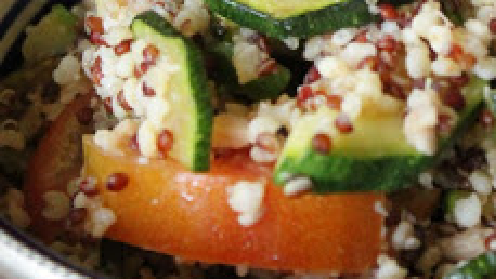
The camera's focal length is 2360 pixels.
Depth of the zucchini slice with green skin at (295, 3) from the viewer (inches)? That's 13 in.
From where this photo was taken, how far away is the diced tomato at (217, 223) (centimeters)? Approximately 31 cm.
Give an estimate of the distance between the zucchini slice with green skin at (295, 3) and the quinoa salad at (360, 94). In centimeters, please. About 2 cm.
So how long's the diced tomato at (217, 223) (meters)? Maybe 0.04 m.
